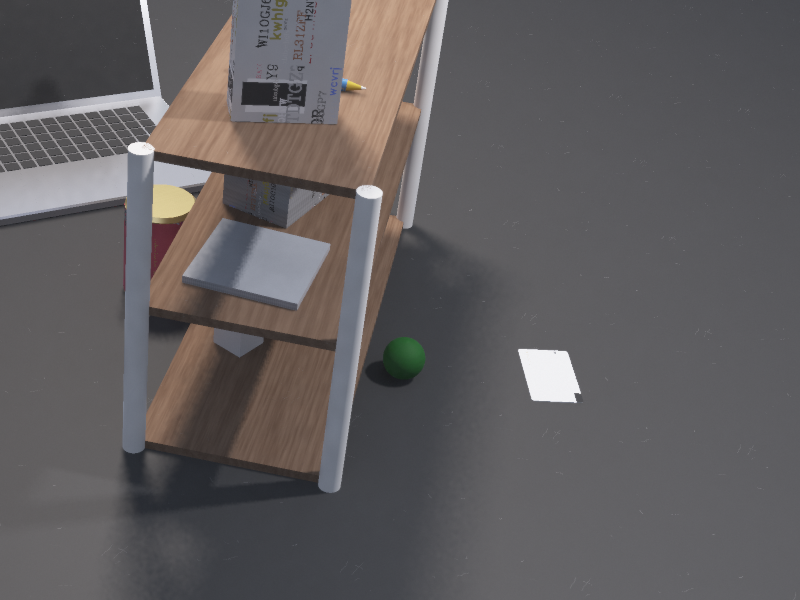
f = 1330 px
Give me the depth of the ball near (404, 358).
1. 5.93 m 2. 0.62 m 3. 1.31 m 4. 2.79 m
3
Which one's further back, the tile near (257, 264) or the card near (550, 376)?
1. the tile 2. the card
2
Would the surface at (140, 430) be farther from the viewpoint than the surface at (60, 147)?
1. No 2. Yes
1
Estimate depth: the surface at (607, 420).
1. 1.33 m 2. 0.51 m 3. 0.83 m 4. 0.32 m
1
